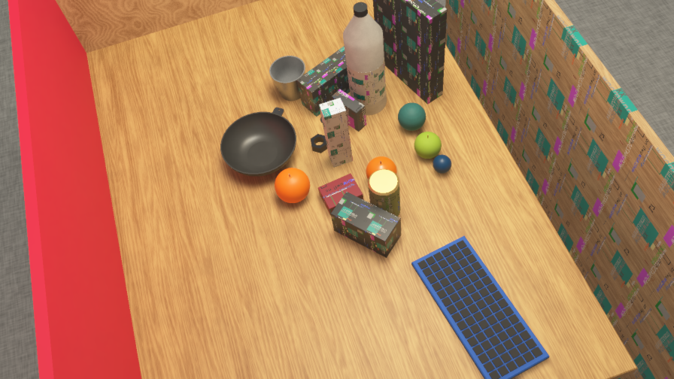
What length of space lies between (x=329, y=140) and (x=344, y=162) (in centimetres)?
10.1

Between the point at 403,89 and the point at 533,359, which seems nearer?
the point at 533,359

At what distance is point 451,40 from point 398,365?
1283mm

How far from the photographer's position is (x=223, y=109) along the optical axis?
1712 millimetres

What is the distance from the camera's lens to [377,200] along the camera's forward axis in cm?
141.3

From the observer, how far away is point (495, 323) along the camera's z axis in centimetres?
132.9

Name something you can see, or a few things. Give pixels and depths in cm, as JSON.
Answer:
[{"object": "bowl", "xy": [258, 144], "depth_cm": 163.7}, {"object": "bottle", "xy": [365, 60], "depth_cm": 149.1}, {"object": "box", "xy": [338, 190], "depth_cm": 151.0}]

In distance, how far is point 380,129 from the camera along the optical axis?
162.8cm

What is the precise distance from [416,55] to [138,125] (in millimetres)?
720

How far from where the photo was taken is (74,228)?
124.5cm

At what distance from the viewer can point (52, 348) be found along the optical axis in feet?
3.166

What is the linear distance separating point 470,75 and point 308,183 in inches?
35.88

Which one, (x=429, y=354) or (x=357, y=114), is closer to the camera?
(x=429, y=354)

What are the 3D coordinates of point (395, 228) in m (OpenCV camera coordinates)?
(0.122, 0.083, 1.406)

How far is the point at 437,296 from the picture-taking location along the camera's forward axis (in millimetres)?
1372

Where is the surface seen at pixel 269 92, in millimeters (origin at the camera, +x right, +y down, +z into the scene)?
(-173, -248, 1726)

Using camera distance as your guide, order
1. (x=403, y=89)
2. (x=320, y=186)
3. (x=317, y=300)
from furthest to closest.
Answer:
(x=403, y=89), (x=320, y=186), (x=317, y=300)

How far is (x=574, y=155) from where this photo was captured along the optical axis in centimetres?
164.2
